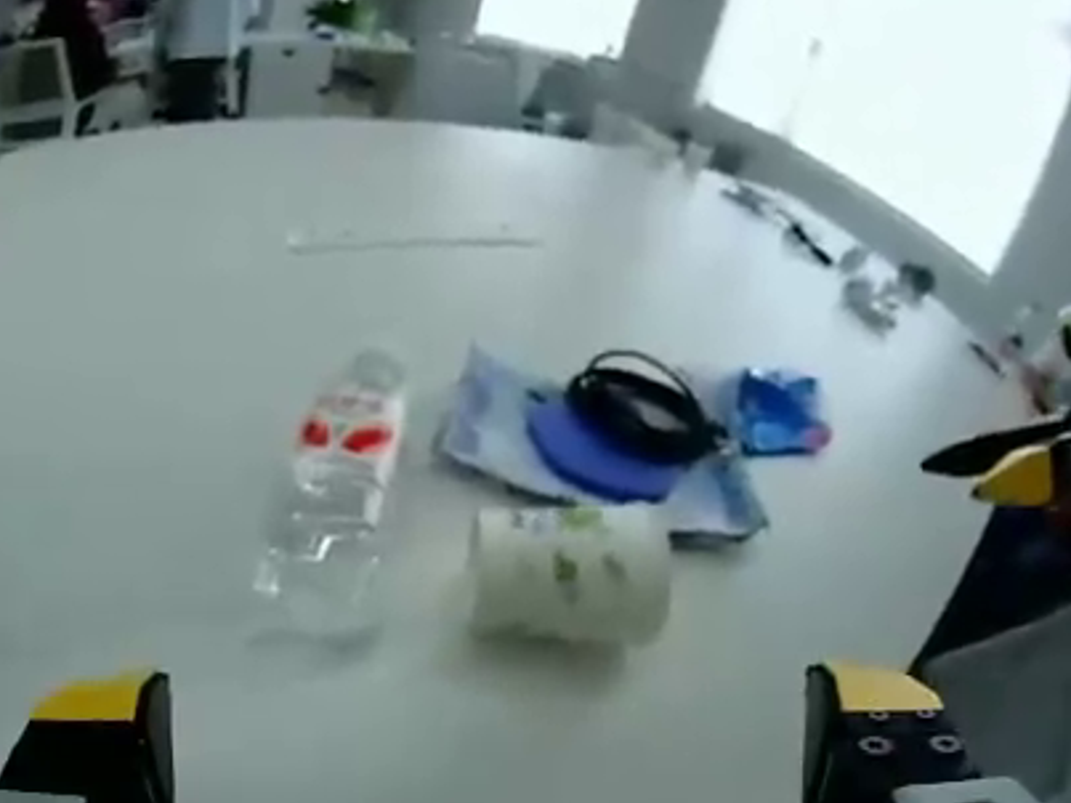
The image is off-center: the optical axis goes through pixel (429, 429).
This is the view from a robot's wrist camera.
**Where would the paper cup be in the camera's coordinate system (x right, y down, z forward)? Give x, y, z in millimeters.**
49, 57, 228

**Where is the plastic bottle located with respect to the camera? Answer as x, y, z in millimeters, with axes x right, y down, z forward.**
-59, 50, 221

